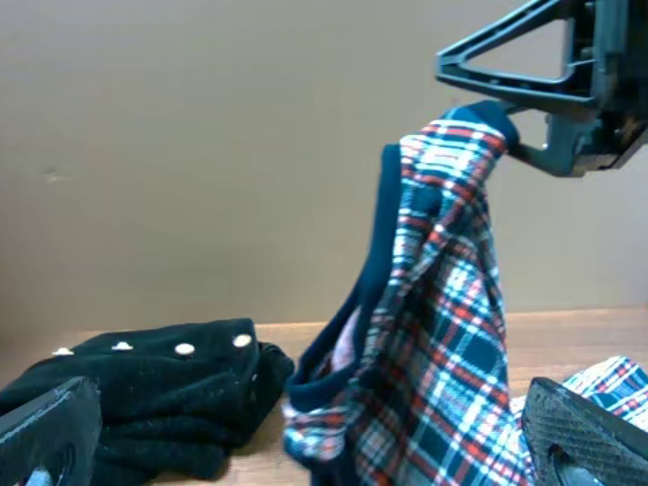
Distance between end-effector fingertips and the black garment at pixel <186, 404> in millimeters? No need to be exact. Don't use digits.
Four hundred twelve millimetres.
